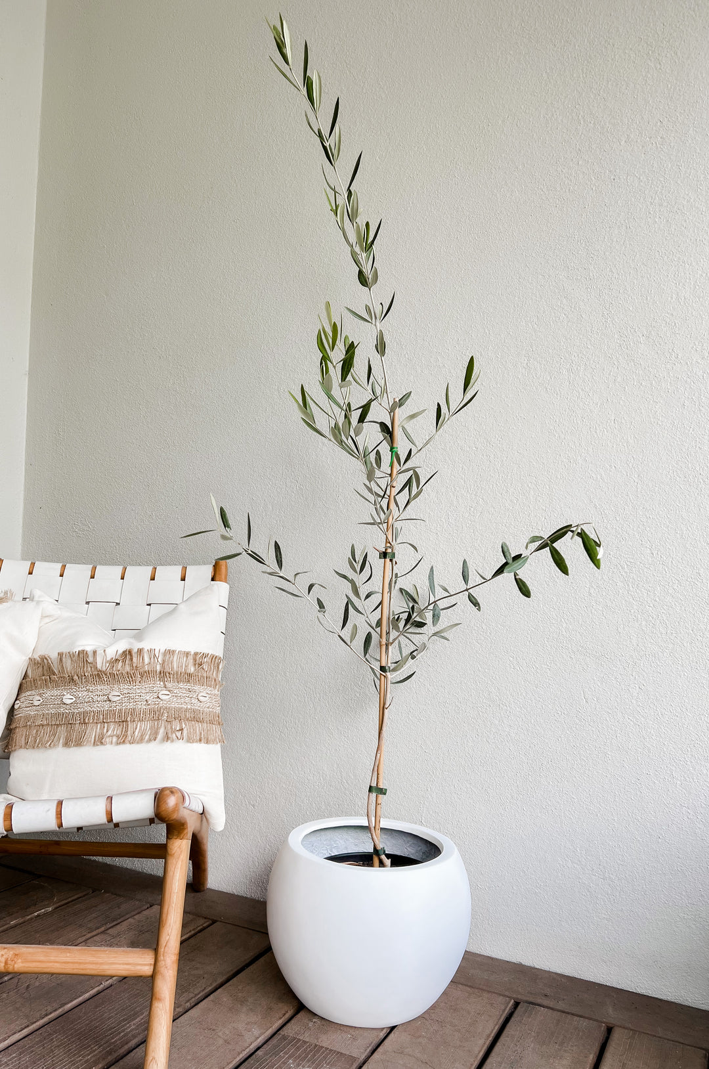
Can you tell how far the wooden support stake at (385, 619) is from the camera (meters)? 2.079 meters
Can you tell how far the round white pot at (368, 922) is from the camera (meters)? 1.846 meters
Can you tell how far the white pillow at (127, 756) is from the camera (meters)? 2.001 meters
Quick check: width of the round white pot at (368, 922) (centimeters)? 39.7 centimeters
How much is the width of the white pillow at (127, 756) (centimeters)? 51.7 centimeters
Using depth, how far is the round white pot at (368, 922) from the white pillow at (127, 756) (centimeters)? 56.1 centimeters
